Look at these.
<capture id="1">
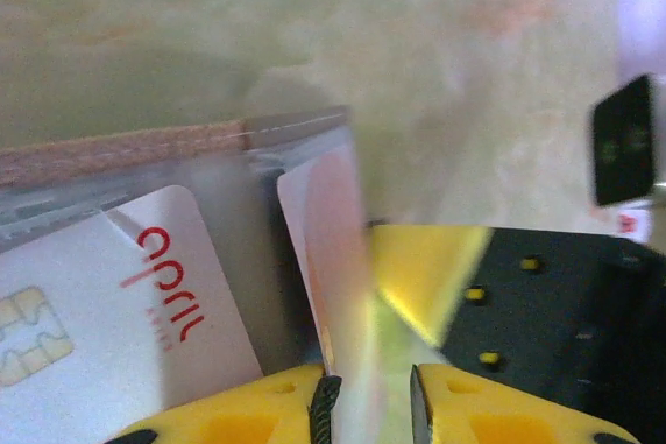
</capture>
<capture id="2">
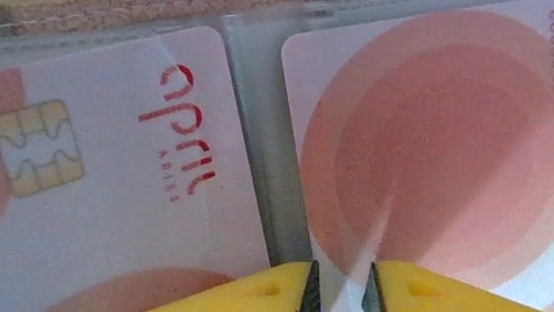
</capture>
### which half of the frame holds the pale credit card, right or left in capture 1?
left

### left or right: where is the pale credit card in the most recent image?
left

